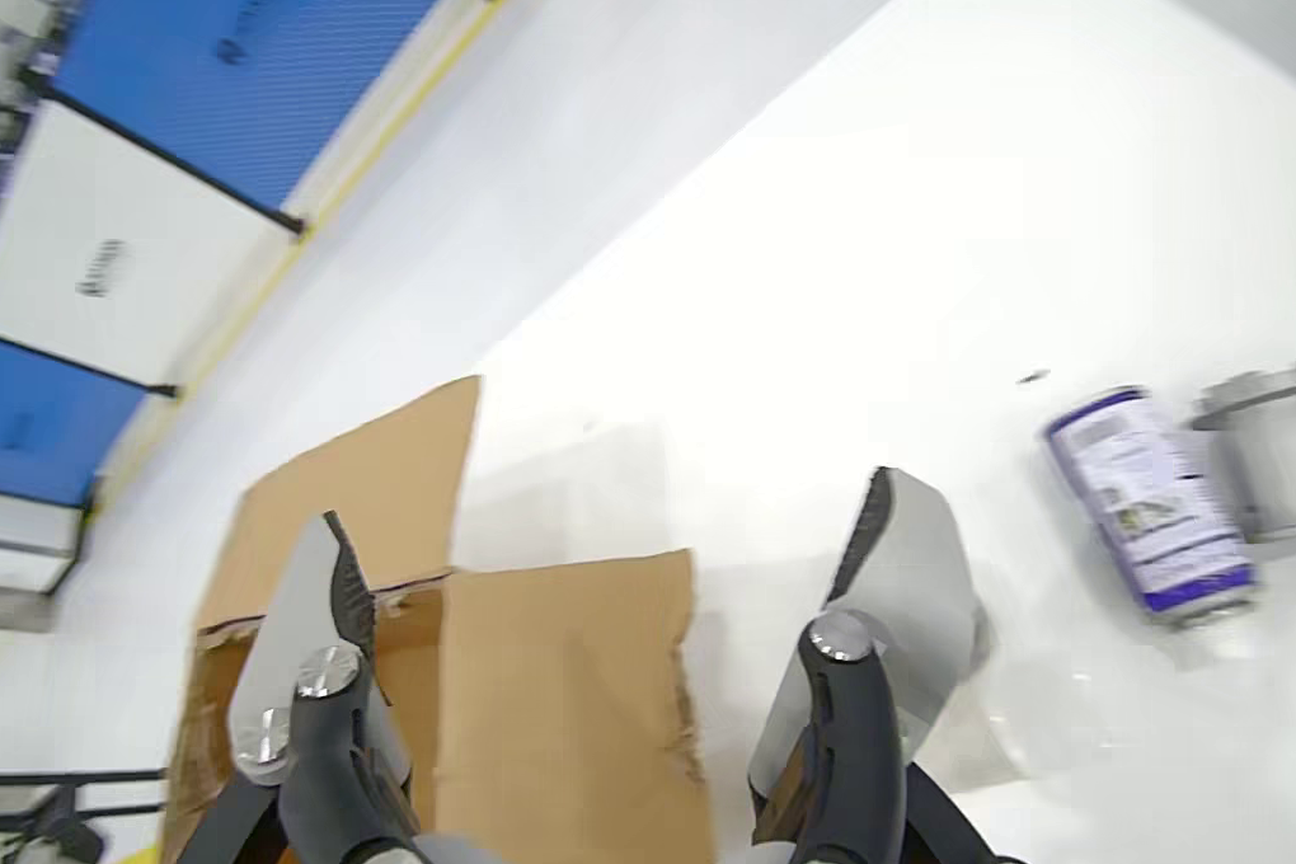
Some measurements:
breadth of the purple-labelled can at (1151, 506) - 47 millimetres.
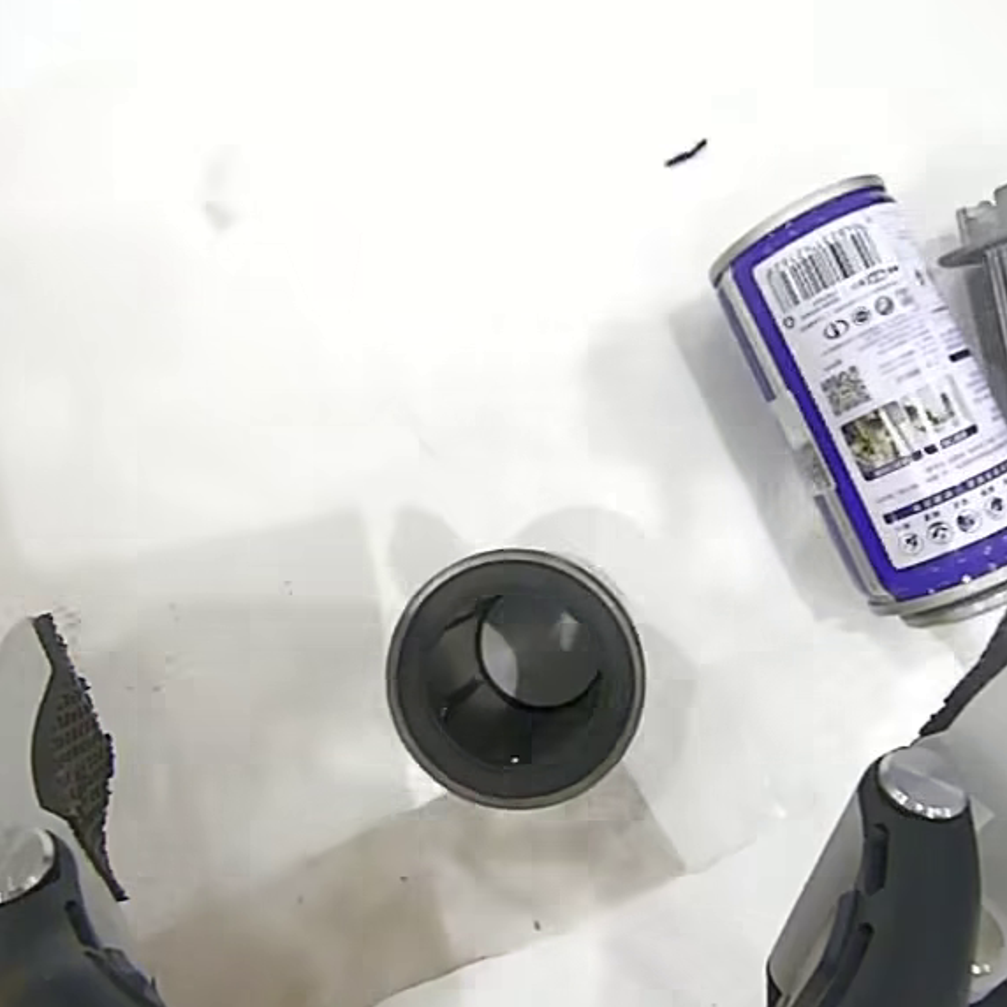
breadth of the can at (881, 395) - 44 millimetres.
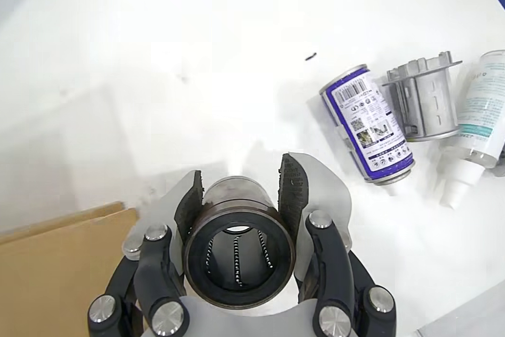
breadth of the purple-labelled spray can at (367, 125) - 45 millimetres.
